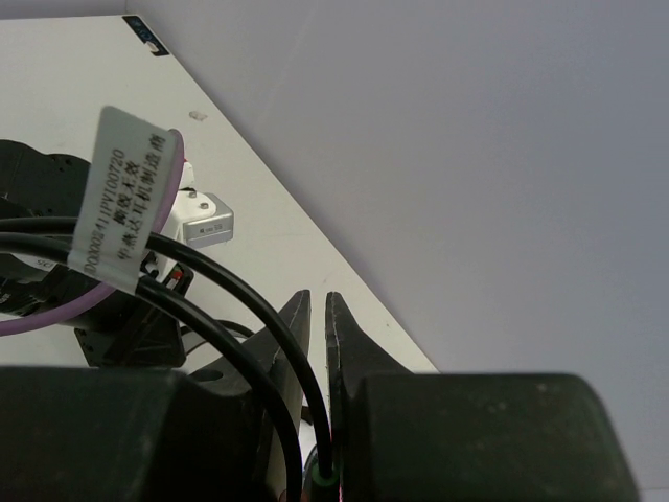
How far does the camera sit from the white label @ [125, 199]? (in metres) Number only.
0.064

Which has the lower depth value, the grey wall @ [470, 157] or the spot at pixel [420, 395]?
spot at pixel [420, 395]

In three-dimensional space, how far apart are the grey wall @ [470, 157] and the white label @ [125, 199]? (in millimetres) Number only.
520

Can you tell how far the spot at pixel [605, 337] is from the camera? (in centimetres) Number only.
51.2

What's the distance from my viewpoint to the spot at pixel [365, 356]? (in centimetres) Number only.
8.9

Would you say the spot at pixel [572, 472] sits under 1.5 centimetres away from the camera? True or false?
False

